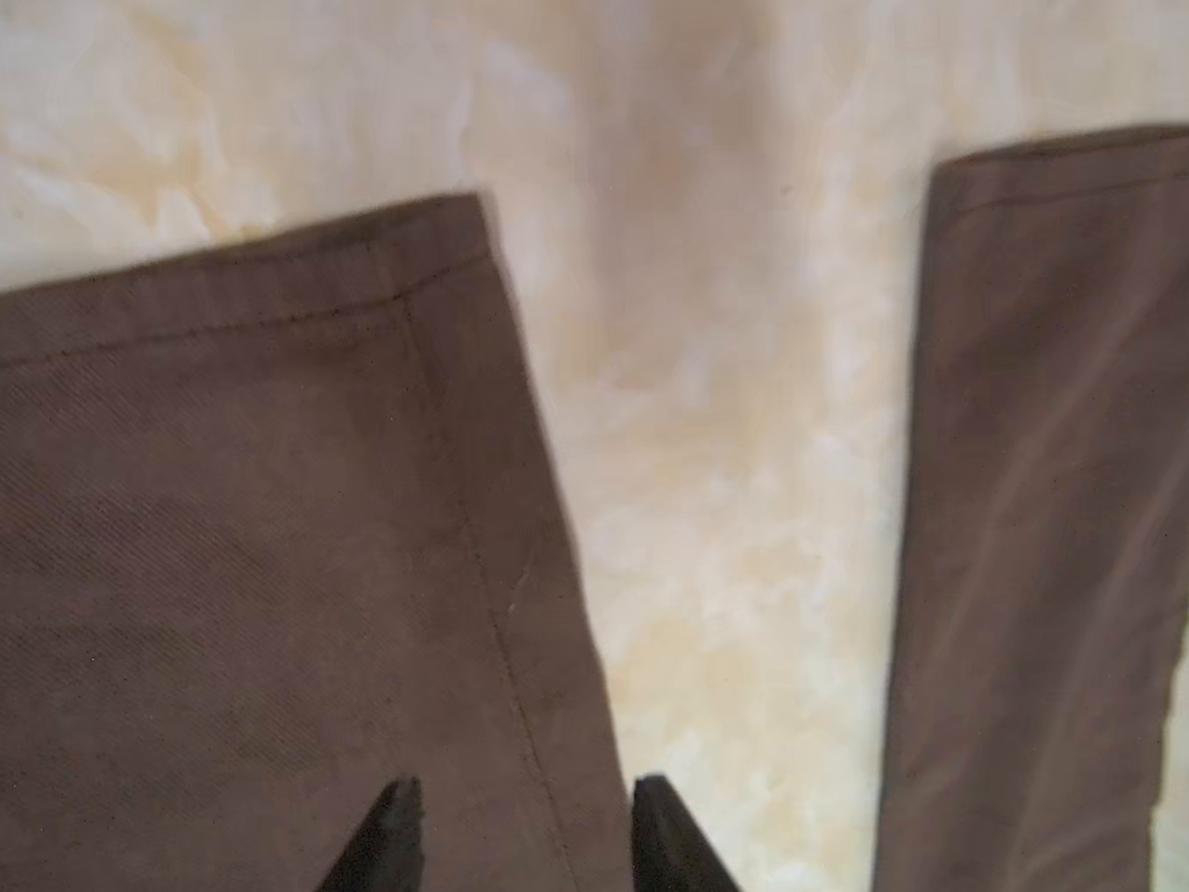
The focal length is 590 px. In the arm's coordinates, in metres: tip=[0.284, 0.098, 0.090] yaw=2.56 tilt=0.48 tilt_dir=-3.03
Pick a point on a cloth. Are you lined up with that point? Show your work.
Cloth: pixel (124, 559)
Where the gripper would land: (420, 626)
Error right in the picture ≈ -0.068 m
Error up in the picture ≈ 0.026 m
Picture right, in the arm's axes = (cos(yaw), sin(yaw)) = (cos(2.56), sin(2.56)) = (-0.836, 0.549)
Picture up, in the arm's axes = (-sin(yaw), cos(yaw)) = (-0.549, -0.836)
Move = error right × picture right + error up × picture up = -0.068 × (-0.836, 0.549) + 0.026 × (-0.549, -0.836) = (0.043, -0.059) m
Goal = tip + move = (0.284, 0.098) + (0.043, -0.059) = (0.327, 0.039) m
Distance to move = √(0.043² + (-0.059)²) = 0.073 m
Lined up (within 0.02 m)? 0.073 ≥ 0.02, so no
